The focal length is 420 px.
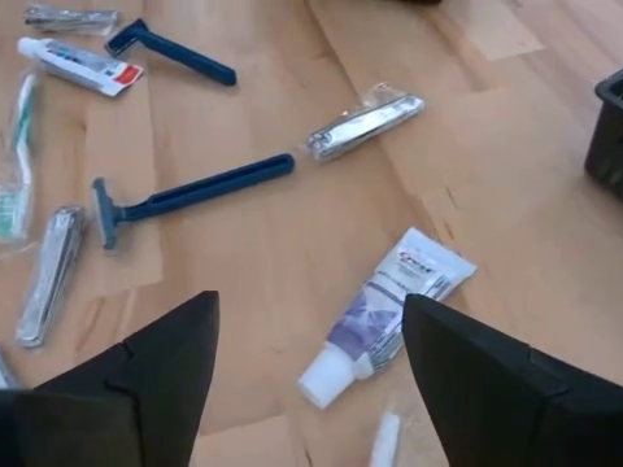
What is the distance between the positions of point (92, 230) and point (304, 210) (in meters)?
0.122

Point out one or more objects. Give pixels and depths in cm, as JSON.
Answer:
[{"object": "slim silvery packet", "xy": [364, 121], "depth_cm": 25.2}, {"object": "blue razor", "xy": [186, 195], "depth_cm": 23.3}, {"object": "white-and-purple toothpaste tube", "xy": [384, 311], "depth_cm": 18.0}]

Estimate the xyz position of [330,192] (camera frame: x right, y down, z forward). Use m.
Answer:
(0.010, -0.023, 0.238)

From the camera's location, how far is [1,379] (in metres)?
0.177

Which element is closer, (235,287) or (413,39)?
(235,287)

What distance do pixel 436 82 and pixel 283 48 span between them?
0.375 feet

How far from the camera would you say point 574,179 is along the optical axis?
0.235 meters

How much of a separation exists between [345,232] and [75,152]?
7.34 inches

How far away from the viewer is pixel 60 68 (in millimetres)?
296

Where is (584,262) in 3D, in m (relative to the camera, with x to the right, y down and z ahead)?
(0.129, 0.014, 0.208)

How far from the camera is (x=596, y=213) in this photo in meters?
0.223

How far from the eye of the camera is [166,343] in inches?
2.89

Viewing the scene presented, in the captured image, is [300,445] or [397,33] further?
[397,33]

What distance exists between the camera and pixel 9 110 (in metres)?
0.295

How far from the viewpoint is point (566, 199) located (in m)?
0.229

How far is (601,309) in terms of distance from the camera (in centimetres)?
19.6

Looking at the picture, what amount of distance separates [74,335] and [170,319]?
0.147 m

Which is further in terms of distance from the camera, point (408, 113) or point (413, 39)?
point (413, 39)
